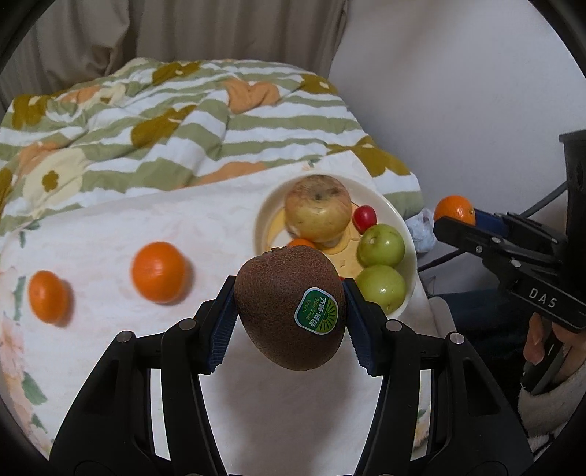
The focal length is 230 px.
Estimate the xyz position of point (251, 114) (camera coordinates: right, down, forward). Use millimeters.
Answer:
(-132, -360, 672)

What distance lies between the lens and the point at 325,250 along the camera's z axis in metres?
0.256

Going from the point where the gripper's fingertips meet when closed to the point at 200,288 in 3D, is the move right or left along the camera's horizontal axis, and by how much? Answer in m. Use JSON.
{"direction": "left", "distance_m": 0.091}

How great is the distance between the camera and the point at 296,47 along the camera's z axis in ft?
3.359

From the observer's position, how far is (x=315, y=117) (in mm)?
709

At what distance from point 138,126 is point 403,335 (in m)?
0.715

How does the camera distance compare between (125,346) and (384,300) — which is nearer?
(125,346)

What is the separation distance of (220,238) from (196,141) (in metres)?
0.350

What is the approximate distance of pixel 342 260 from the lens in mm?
255

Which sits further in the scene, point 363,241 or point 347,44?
point 347,44

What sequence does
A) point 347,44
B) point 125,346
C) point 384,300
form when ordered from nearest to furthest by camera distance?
1. point 125,346
2. point 384,300
3. point 347,44

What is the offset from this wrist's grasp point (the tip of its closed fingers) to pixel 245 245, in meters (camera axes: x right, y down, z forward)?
(-0.050, -0.012, 0.113)

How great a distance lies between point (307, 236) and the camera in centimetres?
22.2

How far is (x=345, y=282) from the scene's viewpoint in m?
0.108

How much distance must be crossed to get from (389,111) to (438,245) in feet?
1.843

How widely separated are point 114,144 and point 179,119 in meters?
0.210

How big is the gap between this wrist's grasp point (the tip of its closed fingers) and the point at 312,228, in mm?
91

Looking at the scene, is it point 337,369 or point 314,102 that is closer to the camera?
point 337,369

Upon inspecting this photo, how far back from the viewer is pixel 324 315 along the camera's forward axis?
0.086 metres

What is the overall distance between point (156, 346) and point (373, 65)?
1113mm

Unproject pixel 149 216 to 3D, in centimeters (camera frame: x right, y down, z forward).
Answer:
(-17.0, -1.0, 23.1)

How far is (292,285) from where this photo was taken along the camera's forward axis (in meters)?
0.088

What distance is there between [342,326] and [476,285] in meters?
0.752

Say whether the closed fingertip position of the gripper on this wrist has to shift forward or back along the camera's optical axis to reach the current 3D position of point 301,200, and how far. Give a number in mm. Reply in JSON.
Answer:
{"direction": "forward", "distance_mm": 86}

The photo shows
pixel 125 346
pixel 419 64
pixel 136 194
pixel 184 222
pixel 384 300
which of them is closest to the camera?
pixel 125 346

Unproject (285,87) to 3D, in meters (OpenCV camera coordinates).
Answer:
(-0.023, -0.537, 0.769)

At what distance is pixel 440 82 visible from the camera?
1.702 feet
